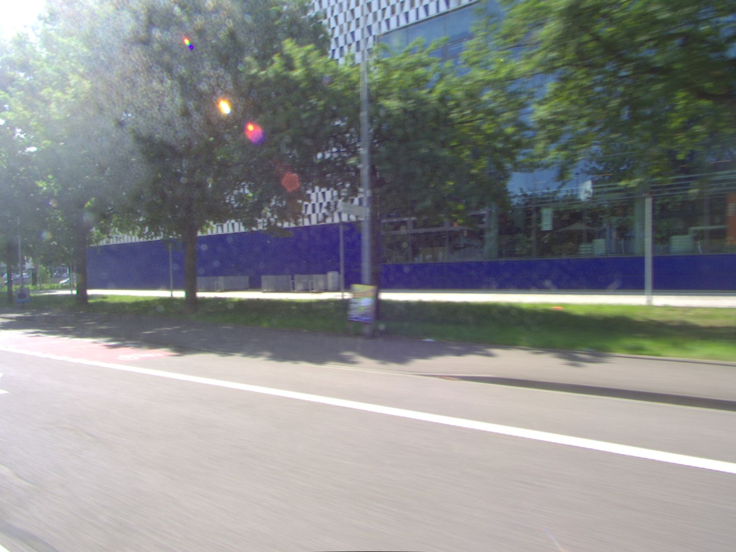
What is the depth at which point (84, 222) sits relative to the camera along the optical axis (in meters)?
26.2

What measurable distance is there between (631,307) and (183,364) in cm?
1490

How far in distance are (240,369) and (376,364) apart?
8.25ft

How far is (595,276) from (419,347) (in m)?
18.5

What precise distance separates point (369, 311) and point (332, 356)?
2045 mm

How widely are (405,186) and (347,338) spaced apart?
4178 millimetres

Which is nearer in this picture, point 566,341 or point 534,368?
point 534,368

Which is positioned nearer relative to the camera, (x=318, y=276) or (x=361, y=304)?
(x=361, y=304)

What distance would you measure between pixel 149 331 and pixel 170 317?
4.33m

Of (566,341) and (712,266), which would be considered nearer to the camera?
(566,341)

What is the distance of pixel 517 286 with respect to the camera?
2656cm

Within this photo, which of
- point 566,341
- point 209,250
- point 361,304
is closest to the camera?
point 566,341

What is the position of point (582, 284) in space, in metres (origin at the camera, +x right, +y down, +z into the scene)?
(11.70, 0.46, 24.71)

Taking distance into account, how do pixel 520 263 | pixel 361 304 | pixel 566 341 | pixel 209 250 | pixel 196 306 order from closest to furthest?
pixel 566 341
pixel 361 304
pixel 196 306
pixel 520 263
pixel 209 250

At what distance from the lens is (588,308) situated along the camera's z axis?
16.8 metres

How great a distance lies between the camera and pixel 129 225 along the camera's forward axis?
105ft

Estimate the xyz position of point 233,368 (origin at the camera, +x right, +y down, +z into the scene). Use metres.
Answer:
(-2.47, 1.63, 8.29)

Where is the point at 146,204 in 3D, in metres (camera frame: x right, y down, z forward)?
(-9.36, -2.90, 19.08)

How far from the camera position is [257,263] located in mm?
38008

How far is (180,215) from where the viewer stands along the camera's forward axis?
768 inches

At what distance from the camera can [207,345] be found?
11.2 meters

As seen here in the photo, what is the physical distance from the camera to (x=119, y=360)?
9.29m

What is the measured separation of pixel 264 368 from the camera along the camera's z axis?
27.3ft
